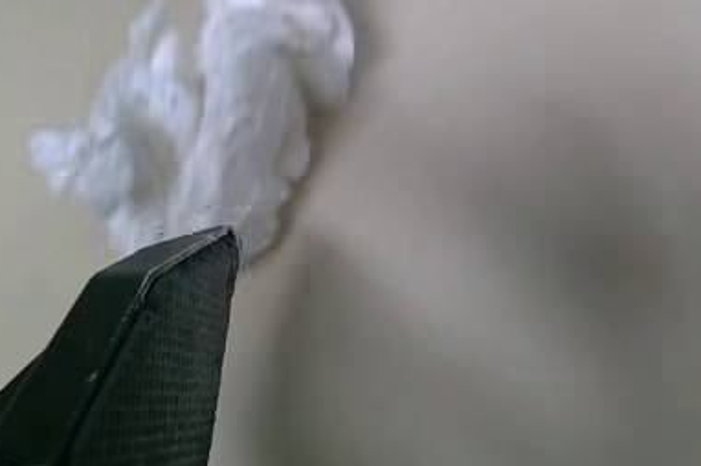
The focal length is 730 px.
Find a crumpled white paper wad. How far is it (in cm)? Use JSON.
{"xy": [208, 125], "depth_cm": 11.6}
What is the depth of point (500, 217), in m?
0.129
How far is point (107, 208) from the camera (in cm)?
11.6
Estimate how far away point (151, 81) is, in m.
0.122
